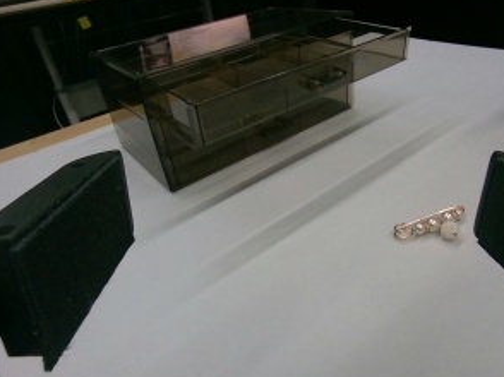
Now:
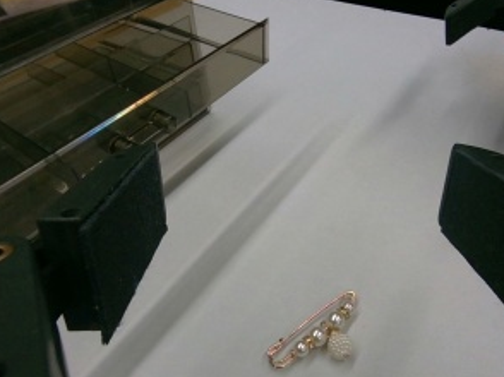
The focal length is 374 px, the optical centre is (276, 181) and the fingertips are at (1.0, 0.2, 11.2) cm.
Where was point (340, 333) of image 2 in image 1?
[451, 224]
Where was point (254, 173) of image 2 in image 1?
[385, 142]
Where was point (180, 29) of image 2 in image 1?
[341, 43]
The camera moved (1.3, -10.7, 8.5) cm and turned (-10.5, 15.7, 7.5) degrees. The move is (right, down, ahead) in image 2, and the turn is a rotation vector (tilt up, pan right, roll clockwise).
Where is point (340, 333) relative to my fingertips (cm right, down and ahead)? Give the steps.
In image 1: (451, 224)
Lens distortion: small
Without the rotation = (451, 224) rotated by (10.5, -15.7, -7.5) degrees = (337, 139)
Shift in y = 139 − 333 = -194 px
Pixels from centre = 139 − 181 = -42 px
Depth = (focal length × move down − pixels from centre × move ahead) / shift = (374 × (-10.7) − (-42) × 8.5) / (-194) = (-4001.8 − (-357)) / (-194) = -3644.8 / (-194) = 18.8 cm
Right of the camera = (x − centre x) × depth / focal length = (340 − 276) × 18.8 / 374 = 3.2 cm
Down from the camera = (y − centre y) × depth / focal length = (333 − 181) × 18.8 / 374 = 7.6 cm
From the fingertips = (right, down, depth) − fingertips = (3.2, 7.6, 18.8) − (1.0, 0.2, 11.2) = (2.2, 7.4, 7.6) cm
Between the fingers? no
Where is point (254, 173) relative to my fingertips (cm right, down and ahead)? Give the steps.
In image 1: (385, 142)
Lens distortion: small
Without the rotation = (385, 142) rotated by (10.5, -15.7, -7.5) degrees = (271, 66)
Shift in y = 66 − 173 = -107 px
Pixels from centre = 66 − 181 = -115 px
Depth = (focal length × move down − pixels from centre × move ahead) / shift = (374 × (-10.7) − (-115) × 8.5) / (-107) = (-4001.8 − (-977.5)) / (-107) = -3024.3 / (-107) = 28.3 cm
Right of the camera = (x − centre x) × depth / focal length = (254 − 276) × 28.3 / 374 = -1.7 cm
Down from the camera = (y − centre y) × depth / focal length = (173 − 181) × 28.3 / 374 = -0.6 cm
From the fingertips = (right, down, depth) − fingertips = (-1.7, -0.6, 28.3) − (1.0, 0.2, 11.2) = (-2.7, -0.8, 17.1) cm
Between the fingers? no
